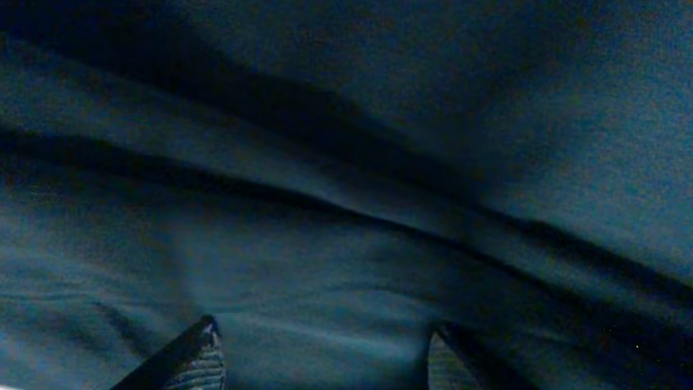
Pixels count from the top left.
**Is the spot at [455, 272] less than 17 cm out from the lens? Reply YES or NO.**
YES

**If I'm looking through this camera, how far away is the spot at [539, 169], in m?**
0.078

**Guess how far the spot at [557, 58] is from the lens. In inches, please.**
2.6

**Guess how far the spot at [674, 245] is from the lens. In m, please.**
0.080

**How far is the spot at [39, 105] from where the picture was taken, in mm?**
81

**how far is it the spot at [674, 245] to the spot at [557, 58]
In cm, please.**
4.1

